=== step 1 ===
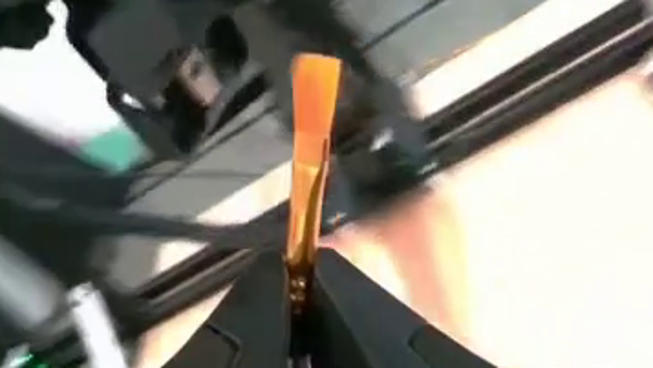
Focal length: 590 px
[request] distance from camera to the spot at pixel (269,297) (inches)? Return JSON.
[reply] {"answer_in": 3.3}
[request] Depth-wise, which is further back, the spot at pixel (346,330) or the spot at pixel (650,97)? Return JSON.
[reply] {"answer": "spot at pixel (650,97)"}
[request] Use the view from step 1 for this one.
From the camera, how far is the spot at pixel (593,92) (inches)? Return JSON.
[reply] {"answer_in": 22.8}
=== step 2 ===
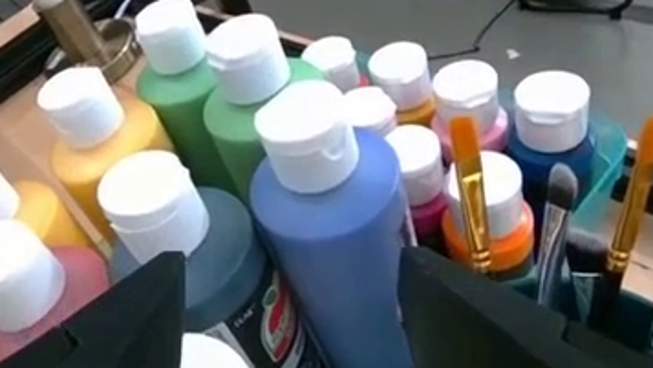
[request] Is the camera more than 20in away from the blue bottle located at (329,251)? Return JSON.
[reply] {"answer": false}
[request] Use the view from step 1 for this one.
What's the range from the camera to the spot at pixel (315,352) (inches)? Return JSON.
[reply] {"answer_in": 3.6}
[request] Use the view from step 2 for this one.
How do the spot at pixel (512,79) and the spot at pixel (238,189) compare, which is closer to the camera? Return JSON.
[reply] {"answer": "spot at pixel (238,189)"}
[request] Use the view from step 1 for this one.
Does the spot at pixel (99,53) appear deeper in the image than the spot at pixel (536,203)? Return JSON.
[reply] {"answer": false}
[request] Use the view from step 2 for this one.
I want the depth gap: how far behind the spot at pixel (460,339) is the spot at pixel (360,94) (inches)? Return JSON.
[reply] {"answer_in": 7.5}
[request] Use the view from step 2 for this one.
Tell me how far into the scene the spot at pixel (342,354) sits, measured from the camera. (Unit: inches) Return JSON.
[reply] {"answer_in": 9.2}
